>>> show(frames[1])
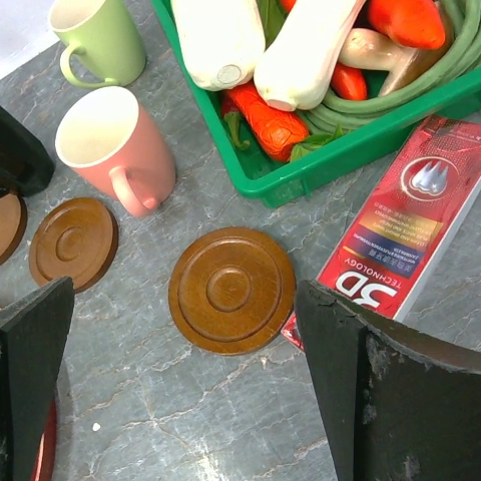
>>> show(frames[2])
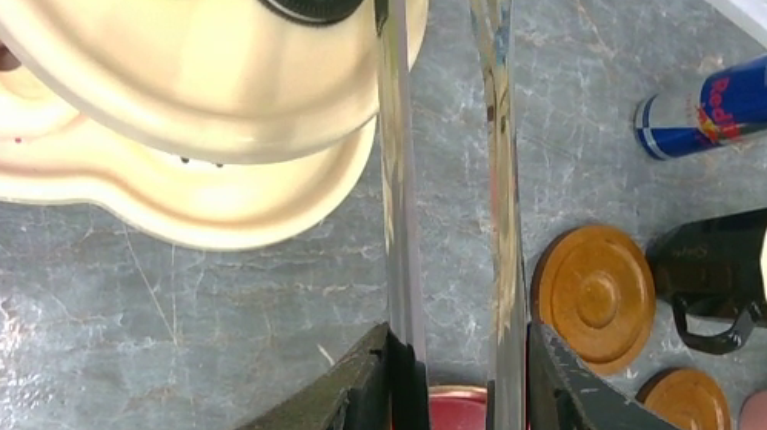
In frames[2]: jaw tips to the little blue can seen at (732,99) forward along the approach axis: 25.6 centimetres
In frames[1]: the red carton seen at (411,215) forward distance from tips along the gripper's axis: 9.8 centimetres
